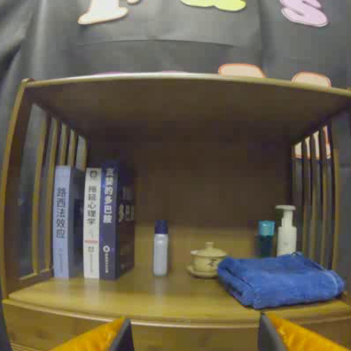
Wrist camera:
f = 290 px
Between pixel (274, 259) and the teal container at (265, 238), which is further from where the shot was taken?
teal container at (265, 238)

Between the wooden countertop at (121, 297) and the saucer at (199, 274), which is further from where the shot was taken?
saucer

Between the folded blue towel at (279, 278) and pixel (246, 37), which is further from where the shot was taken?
pixel (246, 37)

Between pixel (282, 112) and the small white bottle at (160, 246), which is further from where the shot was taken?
small white bottle at (160, 246)

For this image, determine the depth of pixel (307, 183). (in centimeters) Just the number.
61.1

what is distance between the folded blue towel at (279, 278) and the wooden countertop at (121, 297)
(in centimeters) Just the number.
24.7

